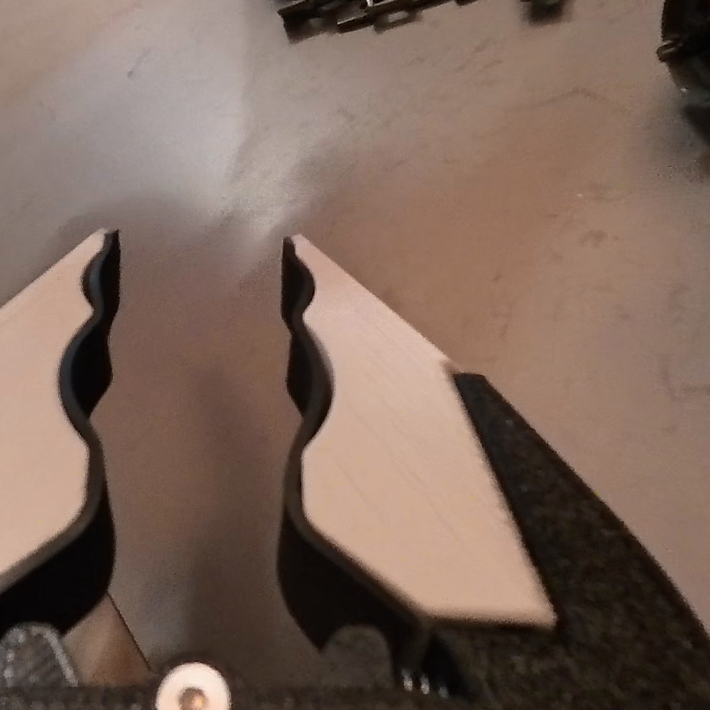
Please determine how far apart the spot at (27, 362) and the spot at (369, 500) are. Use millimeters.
About 52 mm apart.

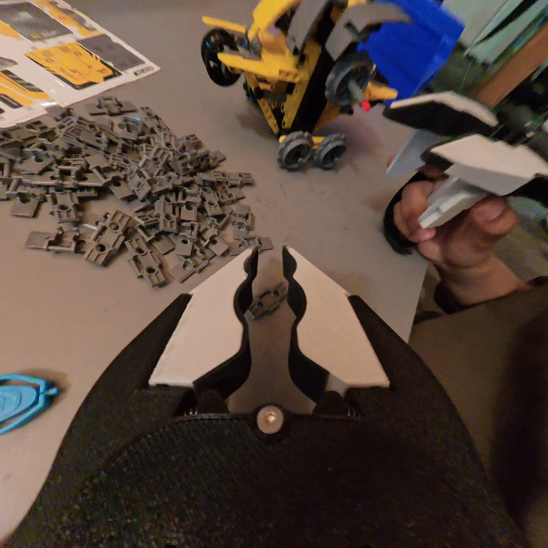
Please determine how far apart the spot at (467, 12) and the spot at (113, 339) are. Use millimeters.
About 7556 mm apart.

